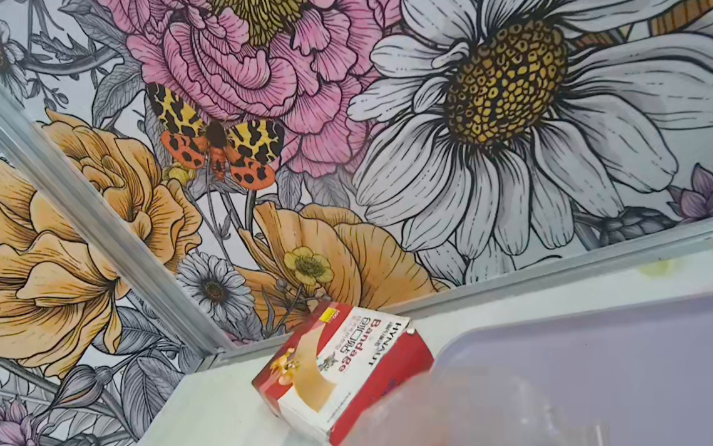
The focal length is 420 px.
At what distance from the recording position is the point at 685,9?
0.31 metres

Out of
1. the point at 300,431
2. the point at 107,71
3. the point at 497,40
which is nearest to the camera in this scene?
the point at 300,431

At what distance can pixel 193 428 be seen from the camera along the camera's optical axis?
45.7 centimetres

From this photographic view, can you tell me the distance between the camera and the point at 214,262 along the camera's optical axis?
1.900ft

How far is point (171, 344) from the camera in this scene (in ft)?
2.06

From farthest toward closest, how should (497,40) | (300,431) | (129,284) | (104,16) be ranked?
1. (129,284)
2. (104,16)
3. (497,40)
4. (300,431)

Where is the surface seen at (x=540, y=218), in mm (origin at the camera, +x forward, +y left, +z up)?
(412, -179, 2)

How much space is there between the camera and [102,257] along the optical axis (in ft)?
1.93

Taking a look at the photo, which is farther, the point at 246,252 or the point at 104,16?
the point at 246,252

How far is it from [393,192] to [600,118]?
0.19 m

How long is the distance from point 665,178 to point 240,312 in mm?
533

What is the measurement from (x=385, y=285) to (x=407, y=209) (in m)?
0.11

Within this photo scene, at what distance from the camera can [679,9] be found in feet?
1.02

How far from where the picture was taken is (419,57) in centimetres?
37.4

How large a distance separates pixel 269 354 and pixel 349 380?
0.23m

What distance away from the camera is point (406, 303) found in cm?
51.2

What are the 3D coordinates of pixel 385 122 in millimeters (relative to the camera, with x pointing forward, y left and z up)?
(410, -28, 87)

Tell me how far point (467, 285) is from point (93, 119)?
46.9 cm

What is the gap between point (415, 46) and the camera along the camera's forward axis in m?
0.37

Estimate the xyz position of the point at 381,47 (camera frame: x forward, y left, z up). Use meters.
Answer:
(0.378, -0.021, 0.139)

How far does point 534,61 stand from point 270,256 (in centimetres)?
35.8

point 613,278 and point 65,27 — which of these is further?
point 65,27
